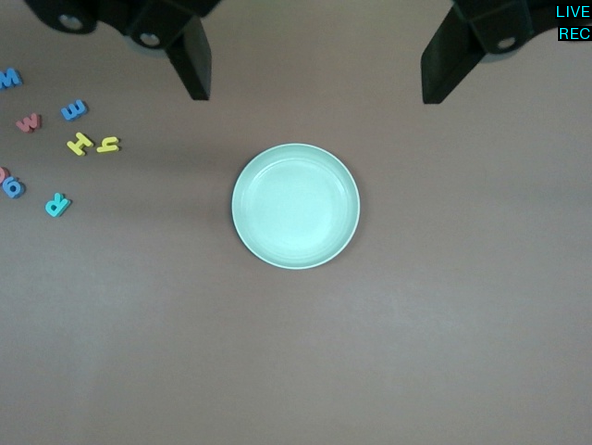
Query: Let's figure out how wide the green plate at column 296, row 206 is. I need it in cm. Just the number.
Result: 20.1
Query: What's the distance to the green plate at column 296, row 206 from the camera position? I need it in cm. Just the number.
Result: 58.2
